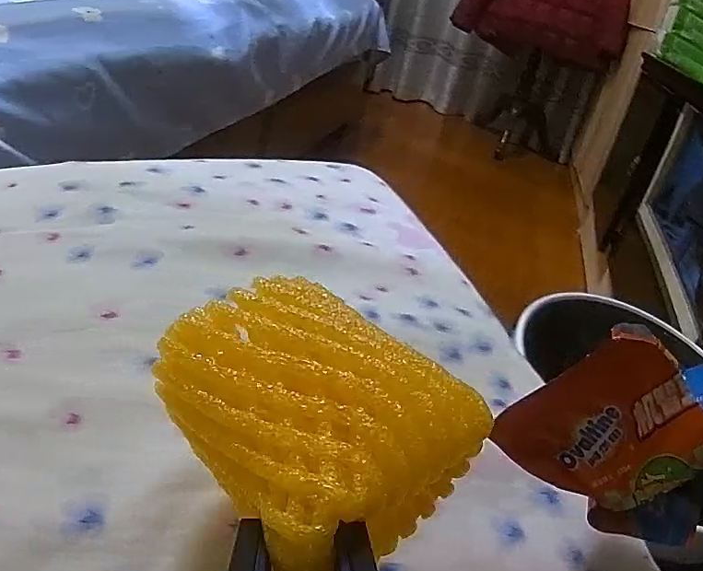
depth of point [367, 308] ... 274 mm
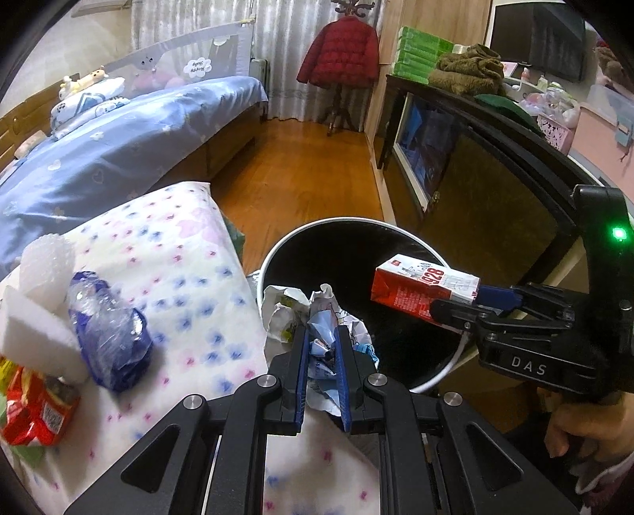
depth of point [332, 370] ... 110 mm
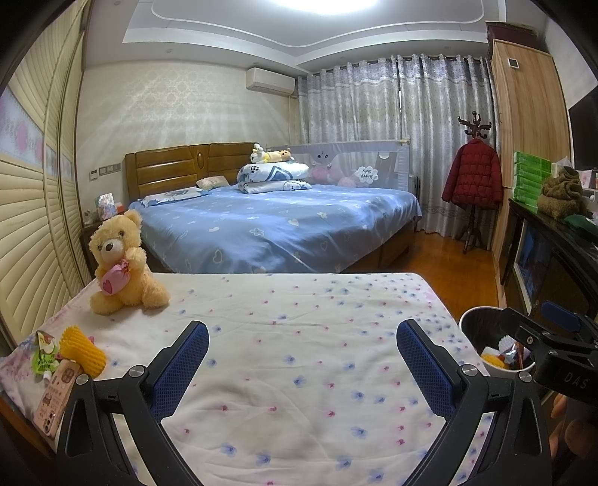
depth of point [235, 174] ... 2583 mm
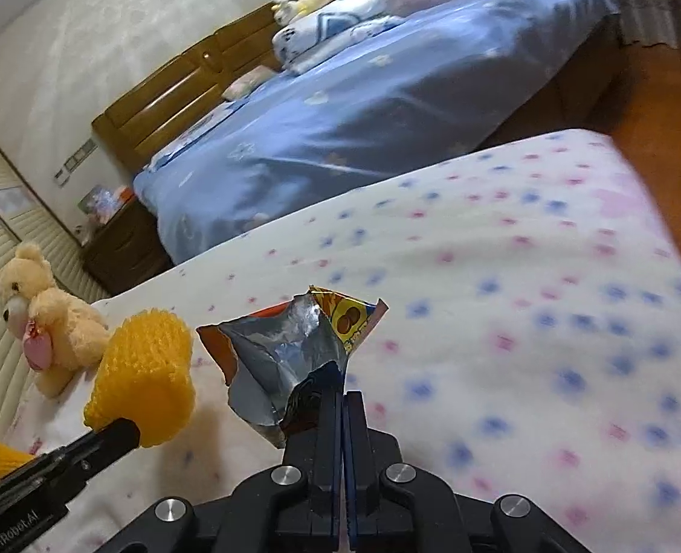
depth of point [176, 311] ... 373 mm
